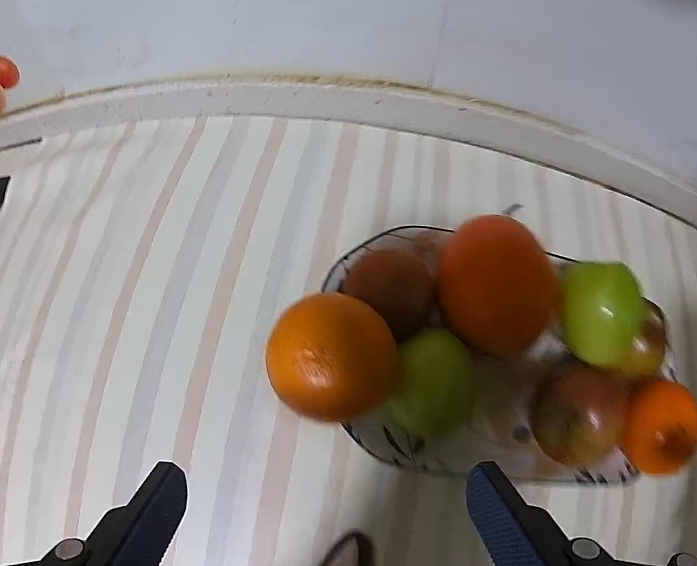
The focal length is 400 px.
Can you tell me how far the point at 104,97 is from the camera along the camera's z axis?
12.86 inches

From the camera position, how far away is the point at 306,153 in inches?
13.16

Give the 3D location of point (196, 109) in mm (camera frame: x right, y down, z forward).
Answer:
(-141, -174, 346)

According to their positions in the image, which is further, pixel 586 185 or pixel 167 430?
pixel 586 185

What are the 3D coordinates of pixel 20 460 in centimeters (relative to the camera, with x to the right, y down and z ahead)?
(-25.6, 12.5, 21.2)

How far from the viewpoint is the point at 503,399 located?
0.242 metres

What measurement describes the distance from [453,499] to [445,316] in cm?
11.6

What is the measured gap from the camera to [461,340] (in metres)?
0.219

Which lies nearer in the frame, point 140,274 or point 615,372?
point 615,372

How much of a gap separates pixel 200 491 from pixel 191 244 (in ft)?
0.593

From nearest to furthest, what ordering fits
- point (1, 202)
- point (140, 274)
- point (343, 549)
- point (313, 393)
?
1. point (313, 393)
2. point (343, 549)
3. point (140, 274)
4. point (1, 202)

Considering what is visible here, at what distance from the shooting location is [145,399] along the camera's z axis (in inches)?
9.45

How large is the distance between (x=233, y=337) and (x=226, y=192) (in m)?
0.126

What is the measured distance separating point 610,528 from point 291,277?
30.2 centimetres

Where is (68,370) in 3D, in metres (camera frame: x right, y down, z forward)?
(-0.211, 0.057, 0.246)

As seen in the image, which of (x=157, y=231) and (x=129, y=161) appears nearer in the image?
(x=157, y=231)

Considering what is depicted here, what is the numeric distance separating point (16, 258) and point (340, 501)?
36.1cm

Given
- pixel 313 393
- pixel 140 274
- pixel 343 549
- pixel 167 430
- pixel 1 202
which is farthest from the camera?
pixel 1 202

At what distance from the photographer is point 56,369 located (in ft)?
0.805

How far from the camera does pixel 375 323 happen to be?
0.193 metres

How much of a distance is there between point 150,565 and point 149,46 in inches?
14.99

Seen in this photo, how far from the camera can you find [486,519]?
0.093 m

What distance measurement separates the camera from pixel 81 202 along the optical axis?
1.028 ft
